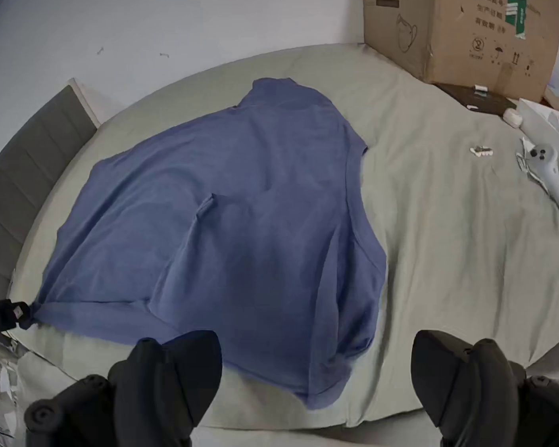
Depth estimate for the point at [282, 291], please. Report lengths in inches. Number only.
=> 7.5
is the point at [365, 61] closer than 40 inches to the camera
(yes/no)
=> Yes
From the point at [268, 394], how far is the point at [365, 61]? Report lengths in inches. Number only.
=> 32.2
Need depth of the point at [123, 287] from the camera. Report lengths in inches. Number only.
=> 9.3
How far into the scene is the point at [337, 288], counting from the camera? Report lengths in inches. Number only.
=> 7.2
How far from the point at [322, 323] is the point at [245, 230]? Report lengths in inches. Number only.
=> 4.9
What is the depth value of the point at [268, 394]? Report lengths in inches. Number only.
=> 5.7
Find the distance between the point at [322, 323] and the camera. Report lengths in inches. Number only.
=> 6.5
